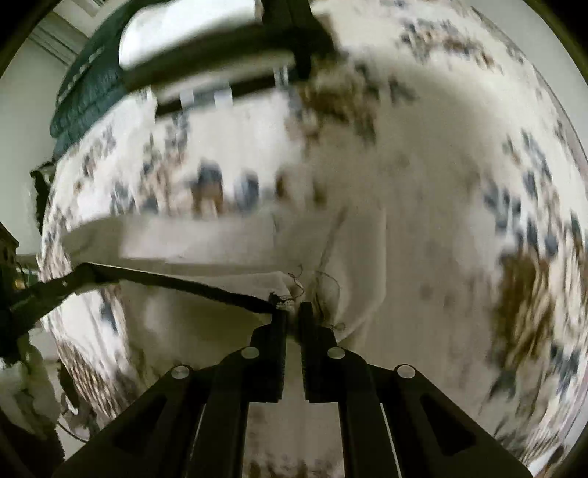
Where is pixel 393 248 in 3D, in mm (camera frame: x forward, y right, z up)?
(198, 93, -1)

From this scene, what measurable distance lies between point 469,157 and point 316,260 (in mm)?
207

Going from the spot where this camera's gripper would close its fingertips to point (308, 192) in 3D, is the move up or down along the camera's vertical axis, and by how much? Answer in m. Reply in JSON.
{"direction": "up", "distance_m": 0.091}

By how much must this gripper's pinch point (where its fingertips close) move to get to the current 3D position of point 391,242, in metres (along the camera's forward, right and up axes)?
(0.070, 0.091, 0.040)

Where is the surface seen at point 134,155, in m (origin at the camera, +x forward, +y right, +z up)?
(0.317, -0.290, 0.167)

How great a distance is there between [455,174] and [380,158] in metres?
0.085

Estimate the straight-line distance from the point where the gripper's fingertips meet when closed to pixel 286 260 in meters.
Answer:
0.099

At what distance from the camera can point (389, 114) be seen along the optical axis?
20.9 centimetres

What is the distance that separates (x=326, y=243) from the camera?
0.708 ft

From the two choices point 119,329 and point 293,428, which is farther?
point 119,329

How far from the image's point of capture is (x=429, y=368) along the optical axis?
174mm

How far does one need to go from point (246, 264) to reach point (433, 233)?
0.624 ft

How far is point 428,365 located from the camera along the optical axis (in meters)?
0.175

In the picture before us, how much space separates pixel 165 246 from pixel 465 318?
360 mm

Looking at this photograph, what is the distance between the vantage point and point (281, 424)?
198 mm

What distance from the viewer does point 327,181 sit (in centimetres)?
22.3

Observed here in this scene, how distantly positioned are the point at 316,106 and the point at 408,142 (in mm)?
117

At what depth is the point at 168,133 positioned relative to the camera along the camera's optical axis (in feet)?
0.984

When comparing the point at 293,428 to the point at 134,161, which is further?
the point at 134,161

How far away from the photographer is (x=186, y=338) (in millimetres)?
236

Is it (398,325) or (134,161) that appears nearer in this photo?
(398,325)

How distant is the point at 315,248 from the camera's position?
21.9cm

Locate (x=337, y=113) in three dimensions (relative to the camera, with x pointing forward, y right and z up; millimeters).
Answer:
(227, 51, 154)

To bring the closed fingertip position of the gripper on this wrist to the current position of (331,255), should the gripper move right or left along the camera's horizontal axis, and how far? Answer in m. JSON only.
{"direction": "right", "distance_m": 0.035}

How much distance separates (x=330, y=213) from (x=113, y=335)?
0.392 m
